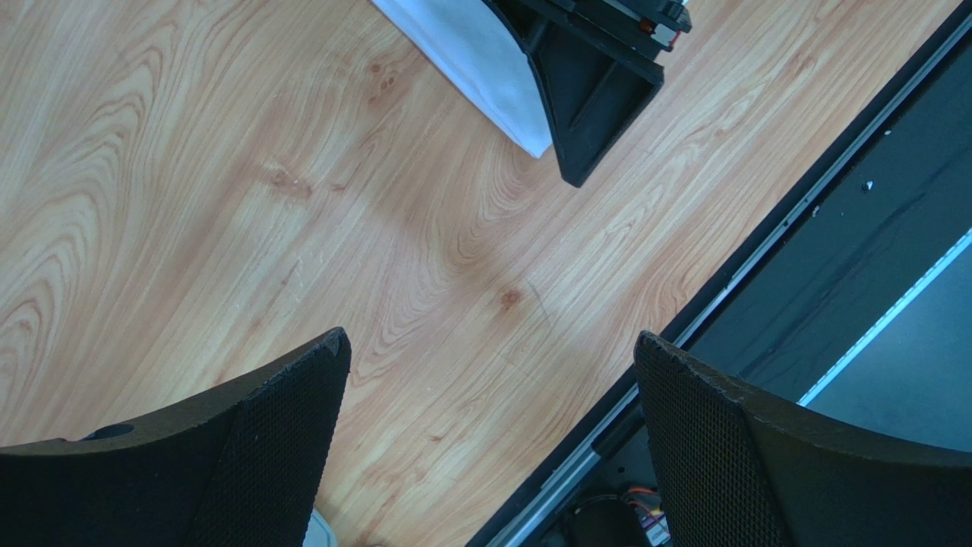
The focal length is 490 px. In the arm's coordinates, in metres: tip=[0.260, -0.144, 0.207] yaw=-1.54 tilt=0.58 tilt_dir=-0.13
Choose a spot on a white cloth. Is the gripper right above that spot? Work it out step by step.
White cloth: pixel (453, 27)
Going straight down, the gripper lands at: (463, 219)
Error right in the picture ≈ -0.004 m
Error up in the picture ≈ 0.118 m
Picture right, in the arm's axes = (cos(yaw), sin(yaw)) = (cos(-1.54), sin(-1.54)) = (0.031, -1.000)
Picture up, in the arm's axes = (-sin(yaw), cos(yaw)) = (1.000, 0.031)
Move = error right · picture right + error up · picture up = -0.004 · (0.031, -1.000) + 0.118 · (1.000, 0.031) = (0.118, 0.008) m
New position = tip + move = (0.260, -0.144) + (0.118, 0.008) = (0.378, -0.136) m
Length of the move = √(0.118² + 0.008²) = 0.118 m
Lined up (within 0.02 m)? 0.118 ≥ 0.02, so no
